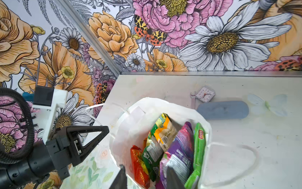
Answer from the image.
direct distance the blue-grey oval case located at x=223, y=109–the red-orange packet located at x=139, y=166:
344 mm.
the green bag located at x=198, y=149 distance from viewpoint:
242 mm.
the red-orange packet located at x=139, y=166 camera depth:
276 mm.
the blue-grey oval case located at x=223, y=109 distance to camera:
437 mm.
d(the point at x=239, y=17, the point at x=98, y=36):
642 mm.
